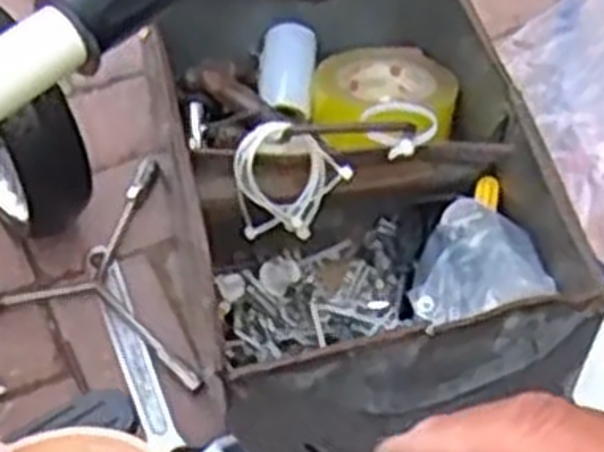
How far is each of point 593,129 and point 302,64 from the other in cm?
25.4

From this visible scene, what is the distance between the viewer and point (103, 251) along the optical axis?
3.210 ft

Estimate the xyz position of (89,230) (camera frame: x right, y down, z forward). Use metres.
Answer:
(-0.185, 0.004, 0.986)

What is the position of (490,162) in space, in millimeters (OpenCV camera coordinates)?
(146, -49, 917)

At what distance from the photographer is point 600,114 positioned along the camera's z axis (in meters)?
0.994

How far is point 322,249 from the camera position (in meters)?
0.974

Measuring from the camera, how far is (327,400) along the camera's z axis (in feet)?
2.588

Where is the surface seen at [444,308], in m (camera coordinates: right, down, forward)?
(0.106, 0.062, 0.868)

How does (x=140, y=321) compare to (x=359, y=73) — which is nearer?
(x=140, y=321)

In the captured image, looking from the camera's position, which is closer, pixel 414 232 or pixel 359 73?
pixel 414 232

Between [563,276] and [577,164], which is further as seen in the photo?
[577,164]

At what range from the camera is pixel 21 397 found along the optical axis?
0.898 meters

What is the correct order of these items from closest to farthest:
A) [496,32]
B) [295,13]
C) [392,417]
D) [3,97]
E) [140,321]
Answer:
[3,97]
[392,417]
[140,321]
[295,13]
[496,32]

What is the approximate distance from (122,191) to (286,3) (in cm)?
22.0

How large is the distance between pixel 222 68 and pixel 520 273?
0.340 metres

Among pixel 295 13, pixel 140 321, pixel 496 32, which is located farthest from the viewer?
pixel 496 32

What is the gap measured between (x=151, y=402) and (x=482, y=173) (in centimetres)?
32.0

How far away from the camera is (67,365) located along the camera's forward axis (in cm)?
92.3

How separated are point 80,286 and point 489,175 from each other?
1.143 ft

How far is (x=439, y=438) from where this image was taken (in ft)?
0.959

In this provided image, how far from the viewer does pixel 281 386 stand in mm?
767

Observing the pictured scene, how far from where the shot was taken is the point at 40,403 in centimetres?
88.9

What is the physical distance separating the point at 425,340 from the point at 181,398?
8.70 inches
